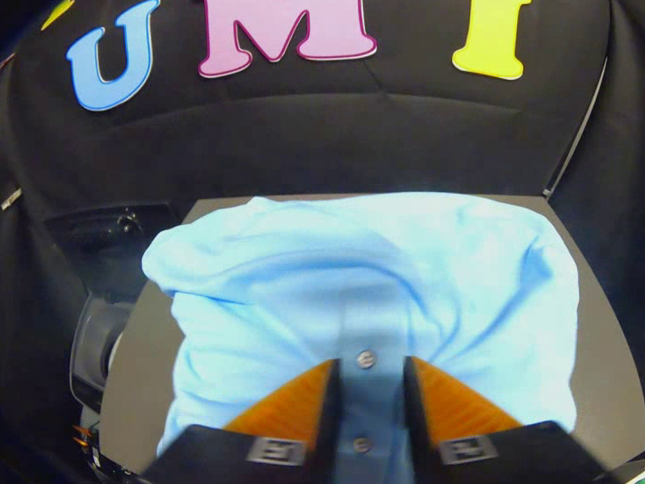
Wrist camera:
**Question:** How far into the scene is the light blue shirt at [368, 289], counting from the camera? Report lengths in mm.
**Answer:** about 170 mm

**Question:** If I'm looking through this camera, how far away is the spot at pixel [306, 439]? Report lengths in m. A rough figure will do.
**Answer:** about 0.08 m

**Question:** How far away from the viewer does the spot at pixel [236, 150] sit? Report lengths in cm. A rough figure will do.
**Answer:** about 62 cm

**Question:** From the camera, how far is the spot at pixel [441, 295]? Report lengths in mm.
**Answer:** about 160 mm

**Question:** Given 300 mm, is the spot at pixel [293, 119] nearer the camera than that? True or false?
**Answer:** false

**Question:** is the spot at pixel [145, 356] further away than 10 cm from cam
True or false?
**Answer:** true

